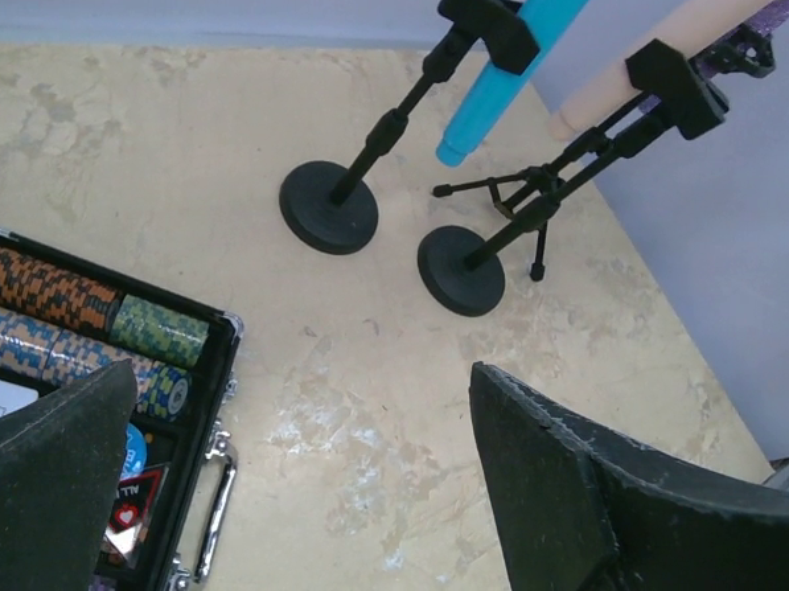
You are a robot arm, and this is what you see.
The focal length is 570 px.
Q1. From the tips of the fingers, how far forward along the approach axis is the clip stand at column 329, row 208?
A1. 0.365m

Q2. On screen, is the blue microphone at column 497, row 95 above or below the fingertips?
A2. above

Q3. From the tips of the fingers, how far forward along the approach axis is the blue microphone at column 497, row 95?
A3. 0.298m

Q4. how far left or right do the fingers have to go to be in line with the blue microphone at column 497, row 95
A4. 0.131m to the right

